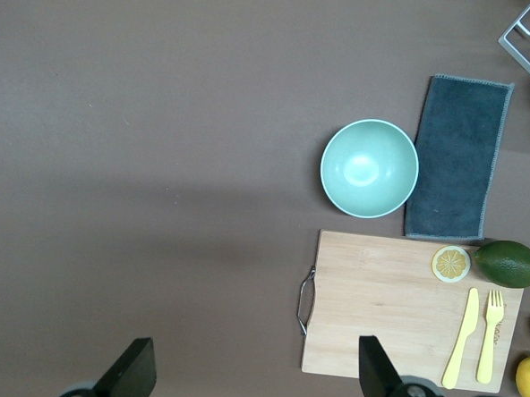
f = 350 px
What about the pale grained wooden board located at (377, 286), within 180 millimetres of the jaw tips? No
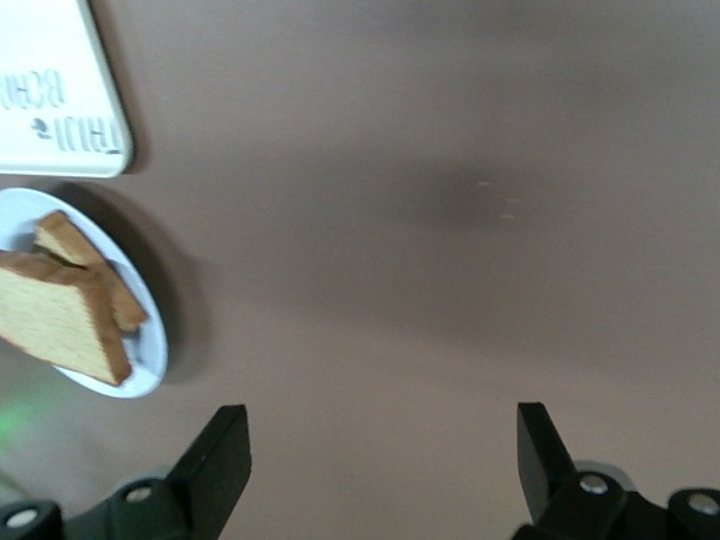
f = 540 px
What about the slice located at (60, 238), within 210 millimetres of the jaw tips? No
